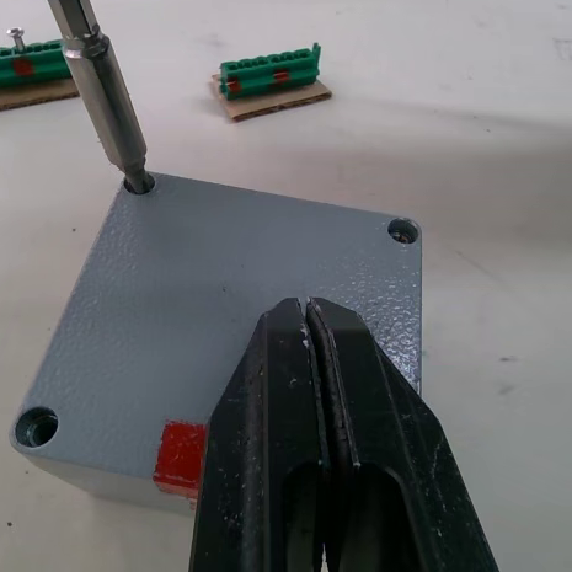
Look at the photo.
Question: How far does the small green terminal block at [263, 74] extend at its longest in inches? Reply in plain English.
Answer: 1.9 inches.

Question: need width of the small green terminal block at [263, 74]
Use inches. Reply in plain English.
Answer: Just about 0.6 inches.

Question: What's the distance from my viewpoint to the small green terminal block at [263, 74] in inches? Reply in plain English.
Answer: 8.6 inches or so.

